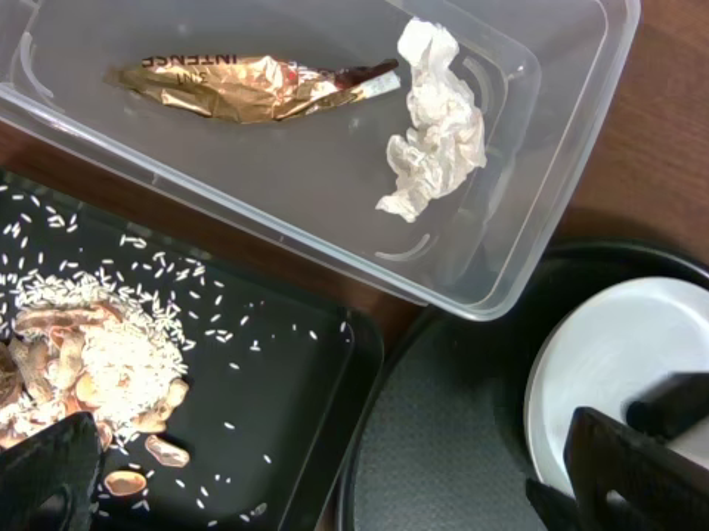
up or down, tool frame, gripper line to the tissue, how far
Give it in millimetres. up 7 mm
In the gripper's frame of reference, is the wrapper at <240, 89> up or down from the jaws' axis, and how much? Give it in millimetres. up 43 mm
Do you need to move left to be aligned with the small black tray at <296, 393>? yep
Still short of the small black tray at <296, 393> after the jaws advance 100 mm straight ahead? yep
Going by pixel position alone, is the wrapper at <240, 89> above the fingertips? yep
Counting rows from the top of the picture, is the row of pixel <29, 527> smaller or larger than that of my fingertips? larger
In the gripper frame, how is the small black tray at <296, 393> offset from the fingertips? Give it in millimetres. left 27 mm, down 139 mm, forward 173 mm
